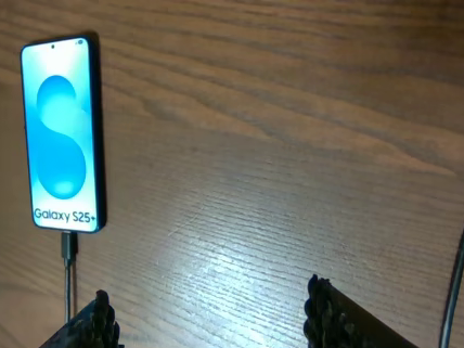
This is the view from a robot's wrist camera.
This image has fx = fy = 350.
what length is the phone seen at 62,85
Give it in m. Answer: My estimate is 0.155 m.
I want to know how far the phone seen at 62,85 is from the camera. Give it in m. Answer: About 0.280 m.
